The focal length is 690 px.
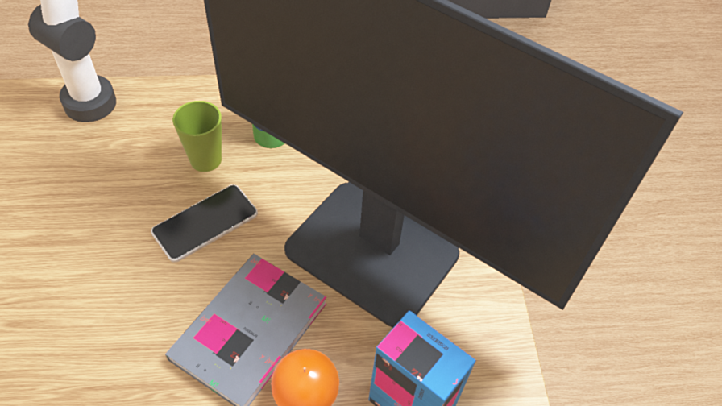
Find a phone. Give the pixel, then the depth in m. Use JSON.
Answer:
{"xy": [204, 222], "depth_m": 1.029}

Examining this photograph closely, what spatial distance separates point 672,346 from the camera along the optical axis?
5.555 feet

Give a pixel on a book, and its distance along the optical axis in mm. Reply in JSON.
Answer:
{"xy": [246, 331], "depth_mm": 917}

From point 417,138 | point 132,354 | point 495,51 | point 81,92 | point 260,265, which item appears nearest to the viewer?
point 495,51

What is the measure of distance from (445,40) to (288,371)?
0.431 metres

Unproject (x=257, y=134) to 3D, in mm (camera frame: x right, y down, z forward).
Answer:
(-166, -111, 1112)

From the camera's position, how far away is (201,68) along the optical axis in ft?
7.168

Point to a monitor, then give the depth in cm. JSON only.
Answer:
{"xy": [436, 142], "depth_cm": 75.6}

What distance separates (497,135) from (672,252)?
1372 mm

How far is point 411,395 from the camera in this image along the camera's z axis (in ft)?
2.556

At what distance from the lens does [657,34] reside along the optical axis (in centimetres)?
238.1

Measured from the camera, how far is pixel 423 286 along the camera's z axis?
98.0 cm

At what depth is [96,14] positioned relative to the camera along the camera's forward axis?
2.312 meters

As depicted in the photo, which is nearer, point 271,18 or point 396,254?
point 271,18

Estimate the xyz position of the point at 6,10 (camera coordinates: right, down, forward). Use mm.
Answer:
(-1179, -640, 2305)

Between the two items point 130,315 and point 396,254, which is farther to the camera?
point 396,254

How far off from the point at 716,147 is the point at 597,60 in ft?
1.525

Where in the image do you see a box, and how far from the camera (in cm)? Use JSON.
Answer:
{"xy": [418, 367], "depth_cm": 74.5}

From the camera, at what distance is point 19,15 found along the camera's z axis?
2293 millimetres

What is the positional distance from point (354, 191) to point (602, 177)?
0.489 meters

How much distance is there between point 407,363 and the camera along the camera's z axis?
0.747 metres
